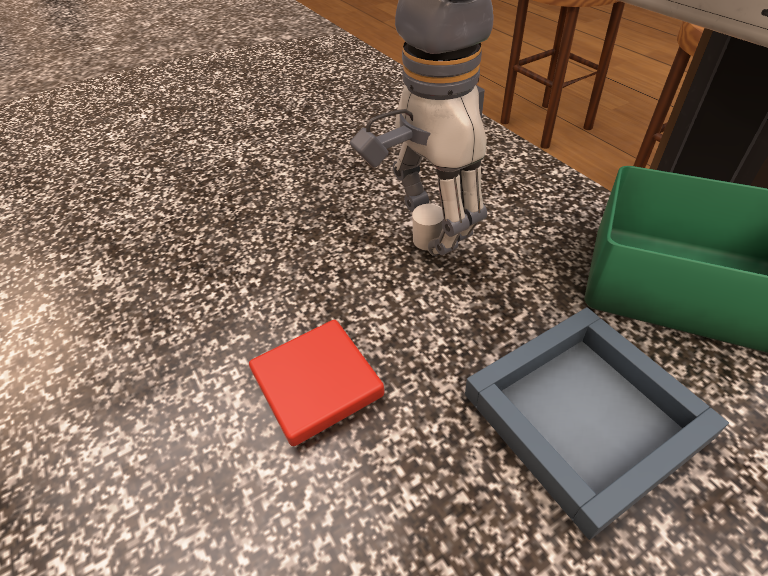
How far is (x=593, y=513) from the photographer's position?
1.023 feet

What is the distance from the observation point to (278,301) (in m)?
0.481

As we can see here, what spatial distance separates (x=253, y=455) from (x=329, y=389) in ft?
0.242

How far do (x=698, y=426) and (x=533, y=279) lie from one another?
0.616 feet

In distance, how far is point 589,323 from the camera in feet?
1.360

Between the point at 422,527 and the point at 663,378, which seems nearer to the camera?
the point at 422,527

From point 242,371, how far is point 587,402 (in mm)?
283

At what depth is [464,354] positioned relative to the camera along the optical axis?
16.86 inches

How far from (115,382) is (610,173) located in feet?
7.164

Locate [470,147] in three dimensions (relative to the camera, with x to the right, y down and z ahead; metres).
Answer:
(0.068, -0.110, 0.390)

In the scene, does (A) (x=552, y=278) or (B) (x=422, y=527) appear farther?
(A) (x=552, y=278)

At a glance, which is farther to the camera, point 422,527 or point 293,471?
point 293,471

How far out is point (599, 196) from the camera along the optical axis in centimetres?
56.9

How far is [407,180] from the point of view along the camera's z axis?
19.53 inches

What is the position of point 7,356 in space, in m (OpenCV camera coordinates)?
(-0.341, 0.062, 0.451)

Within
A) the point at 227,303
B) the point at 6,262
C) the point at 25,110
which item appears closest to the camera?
the point at 227,303

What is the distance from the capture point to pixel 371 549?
32.6 cm

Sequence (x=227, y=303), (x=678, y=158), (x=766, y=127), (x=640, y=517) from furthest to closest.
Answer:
1. (x=678, y=158)
2. (x=766, y=127)
3. (x=227, y=303)
4. (x=640, y=517)

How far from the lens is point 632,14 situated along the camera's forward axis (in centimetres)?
339.3

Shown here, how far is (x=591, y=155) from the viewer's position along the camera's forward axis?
2.254 m

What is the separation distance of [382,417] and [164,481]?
0.545ft

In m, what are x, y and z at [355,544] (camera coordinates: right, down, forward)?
(-0.019, 0.169, 0.329)

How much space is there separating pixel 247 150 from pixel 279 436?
16.94 inches
